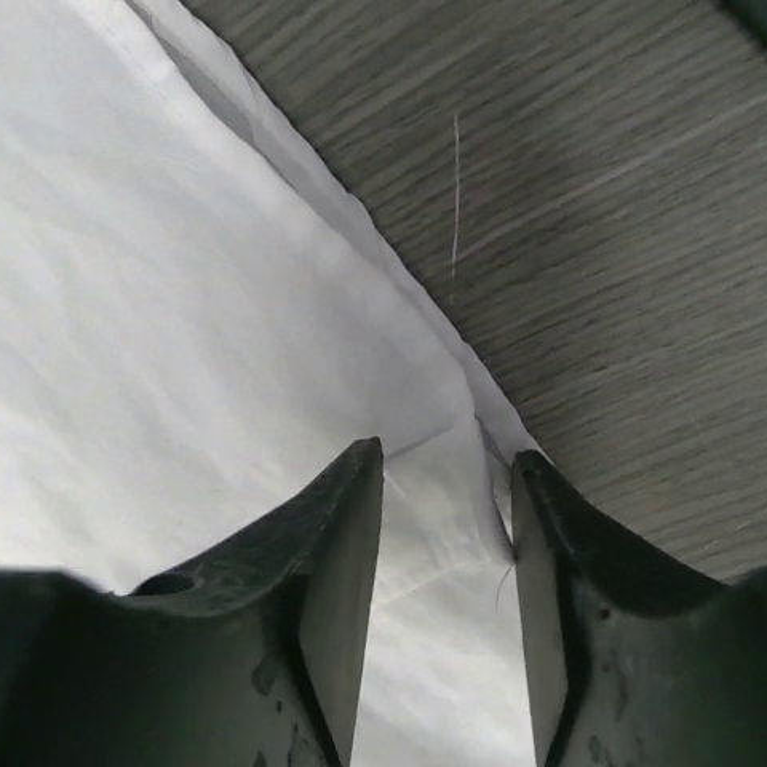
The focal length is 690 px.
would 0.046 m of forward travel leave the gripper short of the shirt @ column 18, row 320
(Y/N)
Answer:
N
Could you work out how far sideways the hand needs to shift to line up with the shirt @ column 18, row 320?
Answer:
0.099 m to the left
